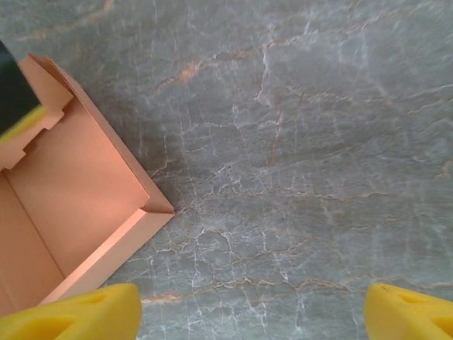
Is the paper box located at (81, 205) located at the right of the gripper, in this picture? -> no
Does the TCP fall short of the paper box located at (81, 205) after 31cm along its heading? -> no
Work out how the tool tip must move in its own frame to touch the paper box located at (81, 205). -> 13.2cm left, 4.6cm down, 13.5cm forward
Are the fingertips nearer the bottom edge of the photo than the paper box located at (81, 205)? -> yes
